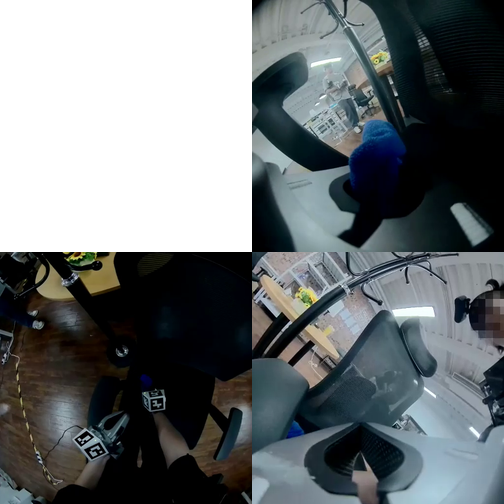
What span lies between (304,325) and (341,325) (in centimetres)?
239.2

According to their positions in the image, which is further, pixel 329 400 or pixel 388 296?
pixel 388 296

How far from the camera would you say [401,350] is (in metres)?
0.437

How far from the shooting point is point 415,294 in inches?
65.06

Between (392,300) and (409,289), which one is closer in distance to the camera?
(409,289)

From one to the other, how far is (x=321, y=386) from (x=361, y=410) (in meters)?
0.188

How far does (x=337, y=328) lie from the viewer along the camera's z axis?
218.0 centimetres

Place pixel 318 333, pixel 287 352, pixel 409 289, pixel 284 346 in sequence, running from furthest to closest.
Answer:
pixel 409 289
pixel 287 352
pixel 318 333
pixel 284 346

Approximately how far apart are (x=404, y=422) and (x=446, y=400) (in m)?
1.677

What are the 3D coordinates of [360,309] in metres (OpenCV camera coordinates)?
(-0.412, -1.867, 2.260)

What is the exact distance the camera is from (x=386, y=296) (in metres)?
2.194

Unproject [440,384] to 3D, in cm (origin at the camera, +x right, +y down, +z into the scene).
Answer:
(188.4, 21.4, 281.9)

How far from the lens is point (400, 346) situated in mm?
430

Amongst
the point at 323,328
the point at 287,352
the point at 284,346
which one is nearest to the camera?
the point at 284,346

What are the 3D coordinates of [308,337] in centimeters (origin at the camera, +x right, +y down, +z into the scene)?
(-33.3, -20.1, 37.0)

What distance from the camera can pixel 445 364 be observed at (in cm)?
249.3

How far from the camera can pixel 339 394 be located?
1.006 feet

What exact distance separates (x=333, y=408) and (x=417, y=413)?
420.7 centimetres

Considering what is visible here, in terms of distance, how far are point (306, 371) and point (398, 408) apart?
1577 mm

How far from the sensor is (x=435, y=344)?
212.9 centimetres

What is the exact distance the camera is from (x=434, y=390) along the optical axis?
3372mm

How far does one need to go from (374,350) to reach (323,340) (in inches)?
18.79

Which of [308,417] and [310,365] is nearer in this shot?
[308,417]
